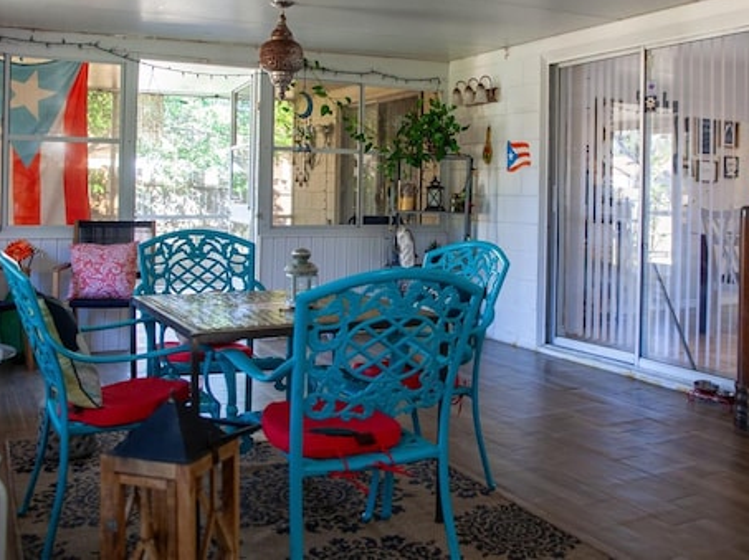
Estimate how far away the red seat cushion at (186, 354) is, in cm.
349.6
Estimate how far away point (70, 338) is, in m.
2.588
